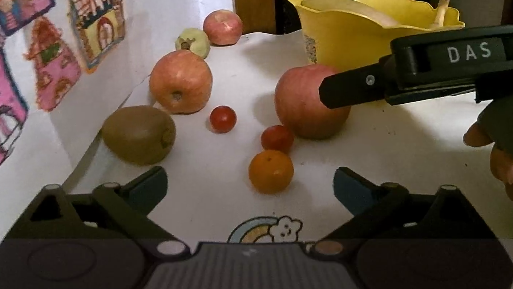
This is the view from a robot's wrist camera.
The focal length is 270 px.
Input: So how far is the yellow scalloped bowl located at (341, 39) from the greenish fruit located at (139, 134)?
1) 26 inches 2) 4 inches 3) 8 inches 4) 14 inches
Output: 3
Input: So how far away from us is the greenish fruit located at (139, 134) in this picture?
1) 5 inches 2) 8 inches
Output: 2
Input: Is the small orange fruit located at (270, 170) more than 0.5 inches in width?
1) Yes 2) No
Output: 1
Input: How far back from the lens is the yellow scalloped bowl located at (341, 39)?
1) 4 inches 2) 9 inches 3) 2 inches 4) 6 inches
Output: 2
